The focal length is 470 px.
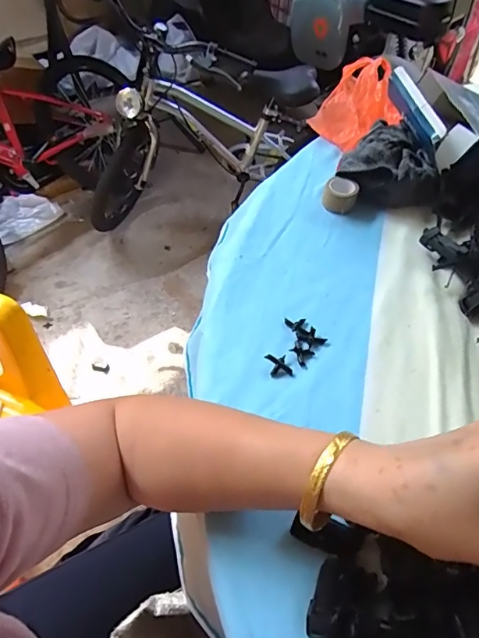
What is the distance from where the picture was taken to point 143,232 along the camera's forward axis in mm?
1803

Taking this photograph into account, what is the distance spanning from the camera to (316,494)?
0.247m

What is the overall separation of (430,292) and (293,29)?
2072mm

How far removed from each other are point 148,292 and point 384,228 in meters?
1.175

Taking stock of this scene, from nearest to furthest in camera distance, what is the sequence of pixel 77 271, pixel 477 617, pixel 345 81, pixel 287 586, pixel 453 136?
pixel 477 617 → pixel 287 586 → pixel 453 136 → pixel 345 81 → pixel 77 271

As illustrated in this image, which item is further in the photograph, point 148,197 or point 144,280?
point 148,197

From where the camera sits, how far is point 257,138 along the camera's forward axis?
5.218 feet

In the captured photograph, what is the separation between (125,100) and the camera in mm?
1340

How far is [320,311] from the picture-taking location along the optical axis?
1.472ft

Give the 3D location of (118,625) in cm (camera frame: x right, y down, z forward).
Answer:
(-12.0, 30.4, 46.3)

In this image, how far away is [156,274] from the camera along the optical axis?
1705 millimetres

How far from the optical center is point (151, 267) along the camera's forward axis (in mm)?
1701

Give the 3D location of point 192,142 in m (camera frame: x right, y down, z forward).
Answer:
(-0.229, -0.859, 2.272)

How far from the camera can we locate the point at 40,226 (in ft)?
5.970

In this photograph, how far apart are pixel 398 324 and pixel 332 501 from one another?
23.9 centimetres

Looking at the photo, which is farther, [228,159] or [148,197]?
[148,197]

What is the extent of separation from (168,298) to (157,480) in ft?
4.331

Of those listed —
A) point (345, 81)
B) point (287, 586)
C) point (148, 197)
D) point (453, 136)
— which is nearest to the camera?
point (287, 586)

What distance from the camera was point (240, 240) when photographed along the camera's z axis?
0.508 m

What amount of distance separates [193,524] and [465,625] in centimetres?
25.1

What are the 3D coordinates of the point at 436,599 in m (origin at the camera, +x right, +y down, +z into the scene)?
(0.101, 0.144, 0.240)

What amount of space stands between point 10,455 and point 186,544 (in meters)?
0.223

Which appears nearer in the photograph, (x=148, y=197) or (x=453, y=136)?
(x=453, y=136)
